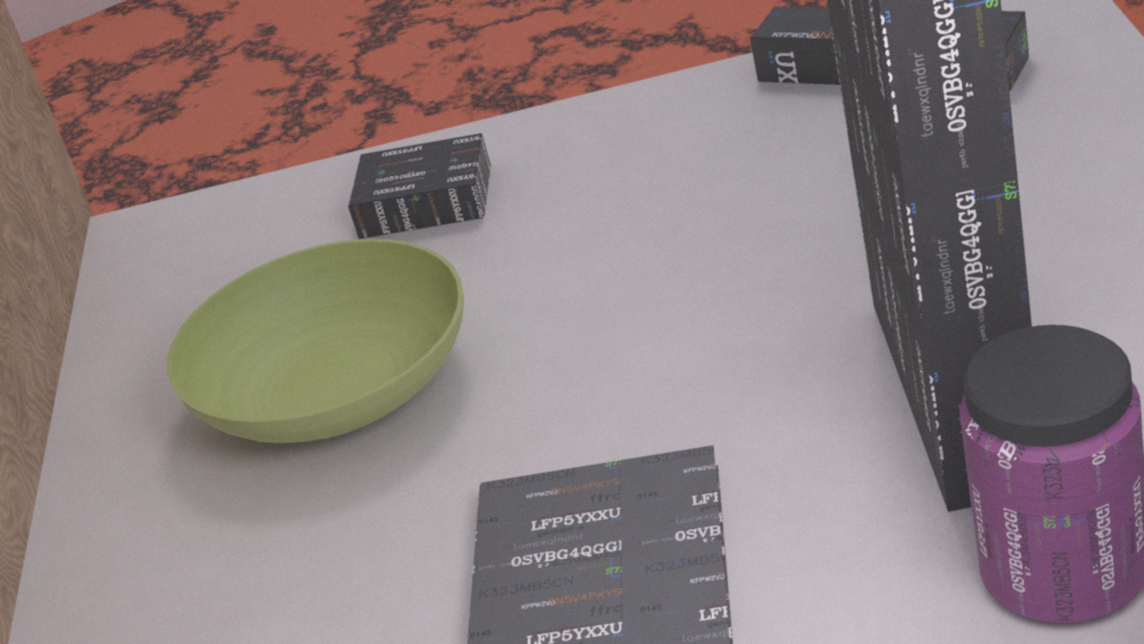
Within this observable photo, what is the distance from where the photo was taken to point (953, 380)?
2.991ft

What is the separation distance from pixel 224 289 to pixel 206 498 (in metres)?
0.154

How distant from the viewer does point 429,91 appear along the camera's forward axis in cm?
290.4

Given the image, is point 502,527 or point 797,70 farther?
point 797,70

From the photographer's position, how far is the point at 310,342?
3.946 feet

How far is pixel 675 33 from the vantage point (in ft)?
9.470

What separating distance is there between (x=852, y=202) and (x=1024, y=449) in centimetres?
40.8

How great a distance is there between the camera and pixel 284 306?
1.212 metres

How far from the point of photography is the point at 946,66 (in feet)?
2.684

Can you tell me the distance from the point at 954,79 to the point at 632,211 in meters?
0.455

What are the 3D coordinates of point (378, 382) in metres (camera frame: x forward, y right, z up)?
(1.152, -0.117, -0.036)

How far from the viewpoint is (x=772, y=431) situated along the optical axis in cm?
104.0

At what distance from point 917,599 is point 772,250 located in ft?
1.072

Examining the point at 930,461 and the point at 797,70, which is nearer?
the point at 930,461

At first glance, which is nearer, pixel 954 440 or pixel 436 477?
pixel 954 440

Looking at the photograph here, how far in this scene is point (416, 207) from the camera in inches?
50.71

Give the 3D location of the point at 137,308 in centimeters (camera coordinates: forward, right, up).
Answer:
(129.3, -29.4, 0.9)
